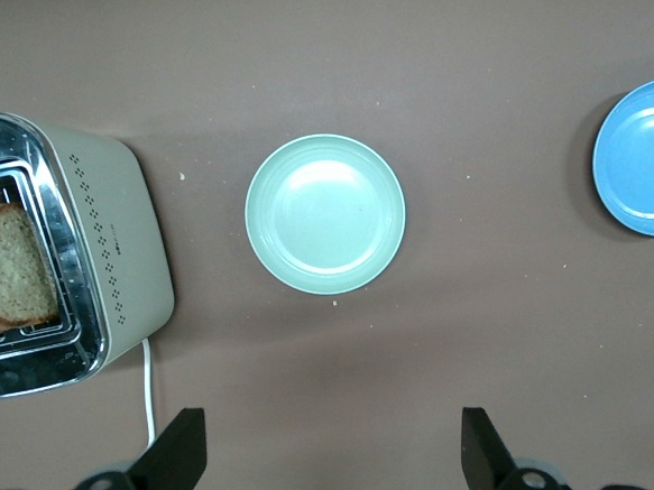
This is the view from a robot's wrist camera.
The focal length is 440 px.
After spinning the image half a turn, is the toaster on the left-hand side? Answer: No.
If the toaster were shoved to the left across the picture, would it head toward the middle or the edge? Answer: The edge.
